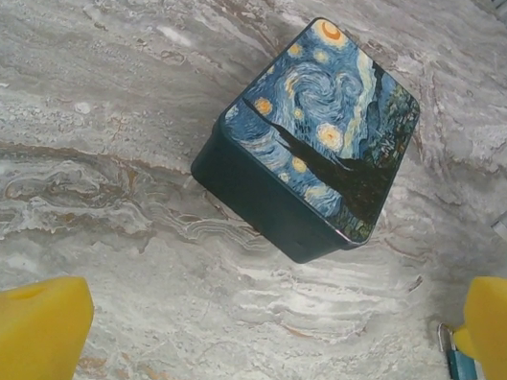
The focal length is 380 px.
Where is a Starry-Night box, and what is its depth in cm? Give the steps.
Position in the image: (320, 132)
Endpoints: (247, 87), (384, 201)
Apparent span = √((384 - 247)² + (201 - 87)²) = 178 px
True span ≈ 12.8 cm
Distance = focal length · true span / apparent span = 380 · 12.8 / 178 = 27.3 cm
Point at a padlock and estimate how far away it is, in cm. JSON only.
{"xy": [458, 366], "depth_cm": 31.7}
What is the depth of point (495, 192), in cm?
47.4
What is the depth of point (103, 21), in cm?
32.0
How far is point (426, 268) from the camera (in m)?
0.366
